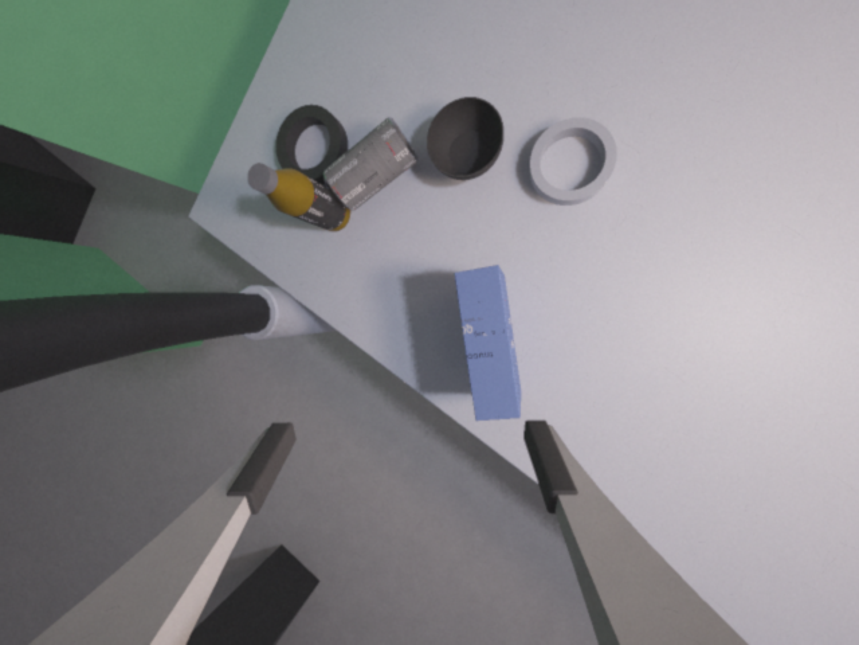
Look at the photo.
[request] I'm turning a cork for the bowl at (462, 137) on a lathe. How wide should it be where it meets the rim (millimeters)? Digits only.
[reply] 94
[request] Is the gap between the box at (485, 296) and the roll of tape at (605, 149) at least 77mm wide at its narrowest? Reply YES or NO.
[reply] YES
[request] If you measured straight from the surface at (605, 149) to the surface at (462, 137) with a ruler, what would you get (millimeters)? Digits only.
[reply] 184
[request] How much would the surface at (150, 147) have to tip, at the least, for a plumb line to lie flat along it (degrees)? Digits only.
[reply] 0
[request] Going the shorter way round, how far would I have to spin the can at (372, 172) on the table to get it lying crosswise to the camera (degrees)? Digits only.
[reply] 32
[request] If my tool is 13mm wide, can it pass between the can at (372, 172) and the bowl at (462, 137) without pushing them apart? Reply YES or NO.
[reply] YES
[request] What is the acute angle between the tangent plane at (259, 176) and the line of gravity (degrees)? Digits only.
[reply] 90
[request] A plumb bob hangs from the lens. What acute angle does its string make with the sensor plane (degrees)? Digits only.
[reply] 75
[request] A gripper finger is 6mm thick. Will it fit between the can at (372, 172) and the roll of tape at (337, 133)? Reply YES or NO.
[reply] YES
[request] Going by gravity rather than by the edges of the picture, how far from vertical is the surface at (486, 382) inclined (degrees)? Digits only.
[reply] 90
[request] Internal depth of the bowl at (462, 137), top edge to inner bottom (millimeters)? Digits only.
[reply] 43
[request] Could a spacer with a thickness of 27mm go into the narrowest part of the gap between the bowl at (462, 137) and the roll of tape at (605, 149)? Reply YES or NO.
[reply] YES
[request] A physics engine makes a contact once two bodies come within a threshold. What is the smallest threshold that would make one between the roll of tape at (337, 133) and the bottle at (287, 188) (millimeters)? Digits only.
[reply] 24
